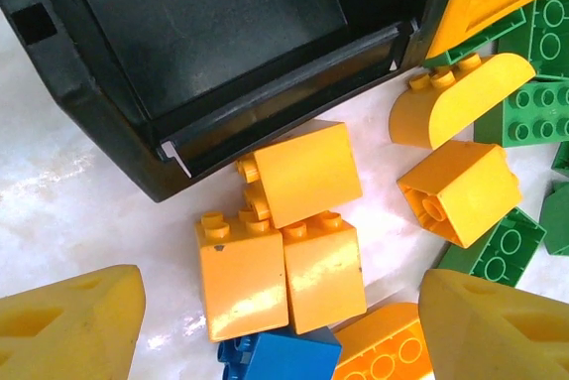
Does the green brick at (546,112) lie left or right of the jaws?
Right, I think.
what's the in-plane offset to the blue brick at (280,354) from the tool tip's line
Slide 0.1 cm left and 7.2 cm down.
How far does the hand have to reach forward to get level with the blue brick at (280,354)?
3.4 cm from the fingertips.
what's the forward distance to the green brick at (546,112) from the fingertips along the gripper's pointing direction
Close to 11.6 cm.
